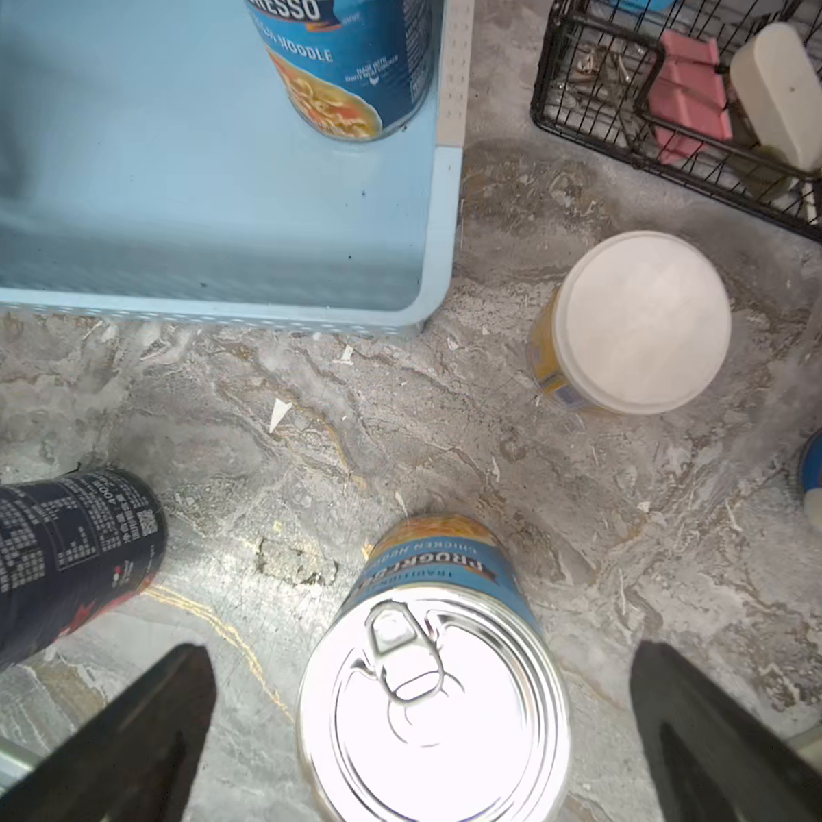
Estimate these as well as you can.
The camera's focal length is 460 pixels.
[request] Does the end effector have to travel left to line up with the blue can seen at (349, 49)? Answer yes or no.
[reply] yes
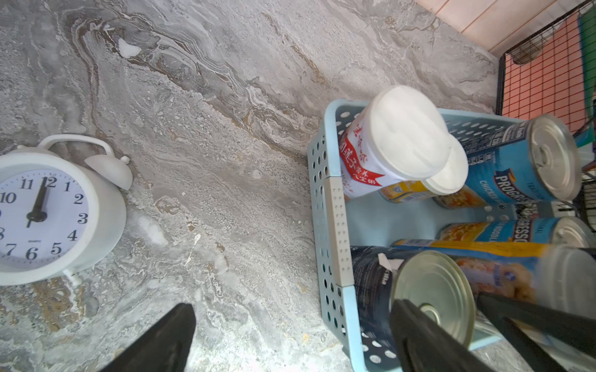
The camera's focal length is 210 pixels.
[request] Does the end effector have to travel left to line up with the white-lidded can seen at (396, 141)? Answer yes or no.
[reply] no
